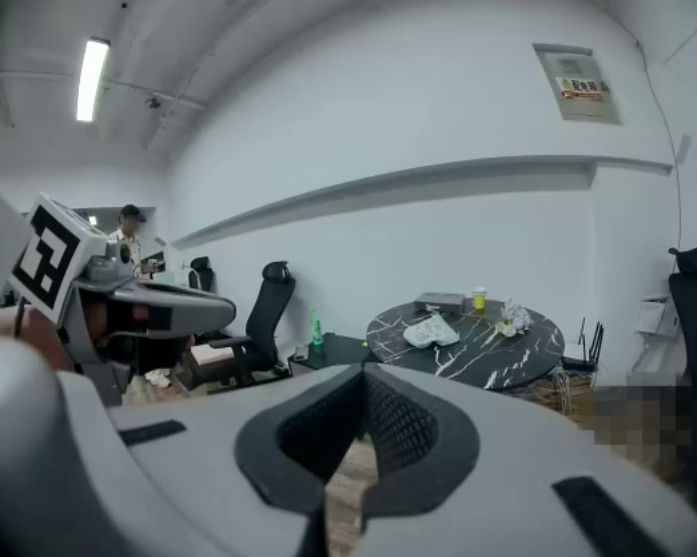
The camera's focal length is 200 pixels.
Q: So how far away from us is the spot at (501, 277) in this picture (inches)? Number only.
A: 38
Q: Between the light pouch at pixel (433, 330) and the spot at (480, 238), how far is it (inches)? Number only.
A: 27
Q: What depth would a depth sensor at the camera report for the light pouch at pixel (433, 330) (inches)? Number only.
A: 26
Q: Estimate the camera's range to the spot at (350, 234). Measure in inches. Number only.
A: 55
Q: Is the spot at (480, 238) or is the spot at (219, 365) the farther one from the camera?
A: spot at (219, 365)
Q: Q: distance between the spot at (219, 365) and the spot at (501, 277) (inches)? Number only.
A: 71
Q: What's the range from the camera to the spot at (403, 302) (inches)? Number only.
A: 51
Q: does the spot at (342, 210) sit closer to the lens than the spot at (442, 218) does
(yes/no)
A: no
